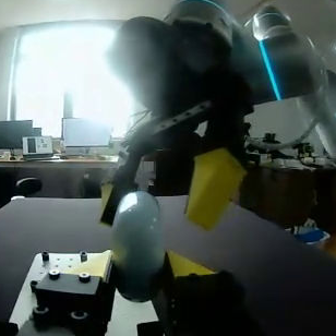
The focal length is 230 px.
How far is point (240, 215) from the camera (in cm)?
53.9
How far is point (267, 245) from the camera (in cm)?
36.0
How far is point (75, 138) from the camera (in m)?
2.513
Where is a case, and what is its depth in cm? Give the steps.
Pixel: (137, 232)
Edges: (111, 249), (161, 243)
Apparent size = √((161 - 111)² + (249 - 243)²) = 50 px
Physical size ≈ 2.4 cm
Depth = focal length · physical size / apparent size = 230 · 2.4 / 50 = 11.0 cm
